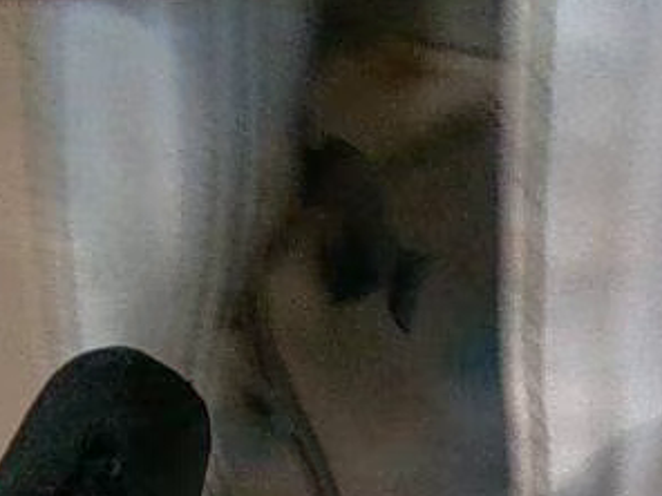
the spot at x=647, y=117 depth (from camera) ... 88 mm
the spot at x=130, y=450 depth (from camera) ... 81 mm
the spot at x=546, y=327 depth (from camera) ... 102 mm
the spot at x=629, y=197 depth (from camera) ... 93 mm
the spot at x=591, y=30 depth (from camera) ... 85 mm
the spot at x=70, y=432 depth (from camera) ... 81 mm
